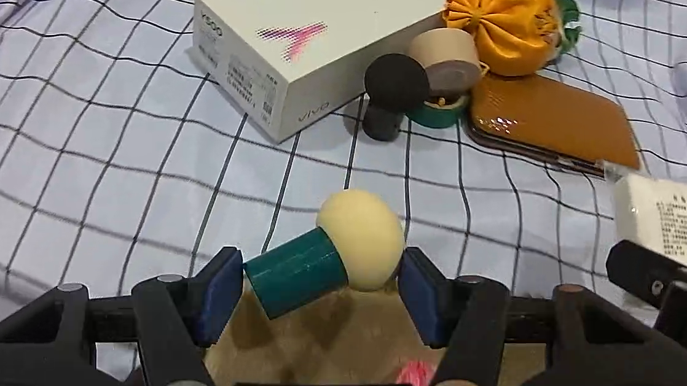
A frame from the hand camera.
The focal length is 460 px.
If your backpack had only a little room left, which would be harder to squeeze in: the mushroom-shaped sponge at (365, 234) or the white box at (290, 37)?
the white box
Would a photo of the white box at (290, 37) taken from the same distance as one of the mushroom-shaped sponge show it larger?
yes
